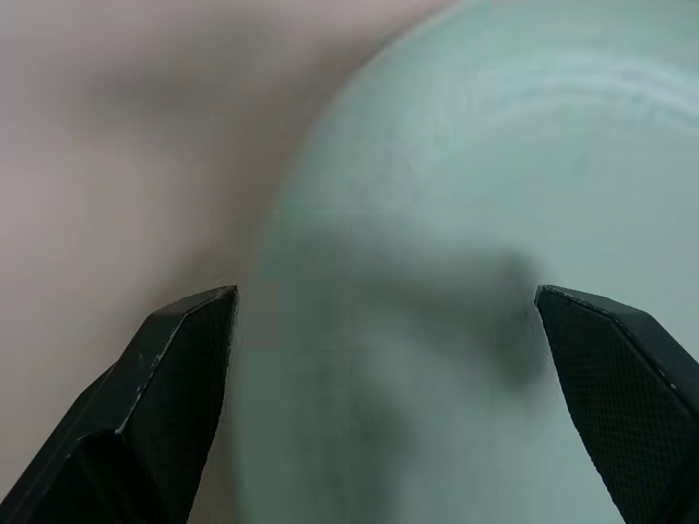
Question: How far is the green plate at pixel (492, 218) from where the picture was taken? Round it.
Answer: About 11 centimeters

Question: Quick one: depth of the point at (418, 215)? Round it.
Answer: About 11 centimeters

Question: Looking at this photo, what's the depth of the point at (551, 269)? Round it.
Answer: About 11 centimeters

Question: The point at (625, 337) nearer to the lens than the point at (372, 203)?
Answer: Yes

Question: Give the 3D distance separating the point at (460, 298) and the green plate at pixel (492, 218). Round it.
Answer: About 2 centimeters

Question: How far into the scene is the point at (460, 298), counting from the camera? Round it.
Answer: About 11 centimeters

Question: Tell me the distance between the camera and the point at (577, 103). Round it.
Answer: About 12 centimeters

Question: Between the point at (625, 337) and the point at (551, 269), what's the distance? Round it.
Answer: About 4 centimeters

